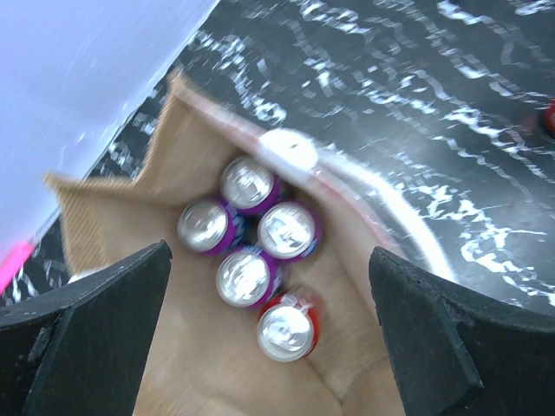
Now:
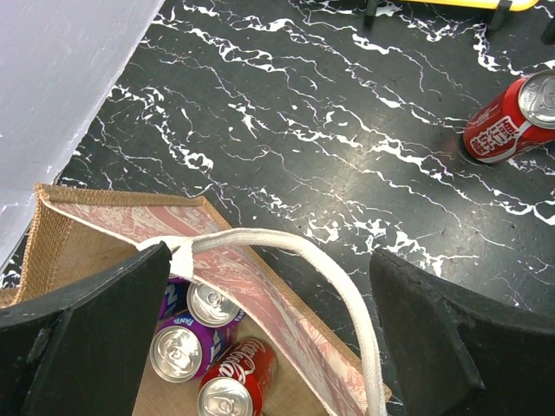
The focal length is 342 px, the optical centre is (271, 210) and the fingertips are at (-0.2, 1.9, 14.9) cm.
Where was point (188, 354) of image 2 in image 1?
[255, 280]
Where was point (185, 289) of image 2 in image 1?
[255, 222]
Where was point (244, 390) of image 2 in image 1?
[305, 319]
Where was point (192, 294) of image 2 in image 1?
[263, 225]
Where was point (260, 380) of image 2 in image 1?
[318, 316]
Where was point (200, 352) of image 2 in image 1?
[268, 279]
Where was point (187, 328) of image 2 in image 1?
[255, 257]
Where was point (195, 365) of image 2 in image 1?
[260, 291]
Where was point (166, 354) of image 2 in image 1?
[232, 279]
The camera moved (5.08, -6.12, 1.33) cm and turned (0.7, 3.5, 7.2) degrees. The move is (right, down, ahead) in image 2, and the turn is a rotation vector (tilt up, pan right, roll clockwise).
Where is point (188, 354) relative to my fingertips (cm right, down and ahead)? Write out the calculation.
In image 1: (255, 280)
Lens distortion: small
Corrected for the turn = (255, 280) rotated by (-0.7, -3.5, -7.2) degrees = (243, 287)
Shift in y = 287 - 354 = -67 px
Pixels from centre = 287 - 210 = 77 px
Depth = (focal length · move down - pixels from centre · move ahead) / shift = (342 · (-6.12) - 77 · 1.33) / (-67) = (-2093.04 - 102.41) / (-67) = -2195.45 / (-67) = 32.8 cm
Right of the camera ≈ -8.0 cm
Down from the camera ≈ 14.0 cm
From the fingertips = (right, down, depth) - fingertips = (-8.0, 14.0, 32.8) - (-0.2, 1.9, 14.9) = (-7.8, 12.1, 17.9) cm
Would the fingertips close on that exact spot? no
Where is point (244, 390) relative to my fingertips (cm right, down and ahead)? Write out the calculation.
In image 1: (305, 319)
Lens distortion: small
Corrected for the turn = (305, 319) rotated by (-0.7, -3.5, -7.2) degrees = (298, 319)
Shift in y = 319 - 390 = -71 px
Pixels from centre = 319 - 210 = 109 px
Depth = (focal length · move down - pixels from centre · move ahead) / shift = (342 · (-6.12) - 109 · 1.33) / (-71) = (-2093.04 - 144.97) / (-71) = -2238.01 / (-71) = 31.5 cm
Right of the camera ≈ -2.5 cm
Down from the camera ≈ 16.8 cm
From the fingertips = (right, down, depth) - fingertips = (-2.5, 16.8, 31.5) - (-0.2, 1.9, 14.9) = (-2.3, 14.9, 16.6) cm
Would the fingertips close on that exact spot? no
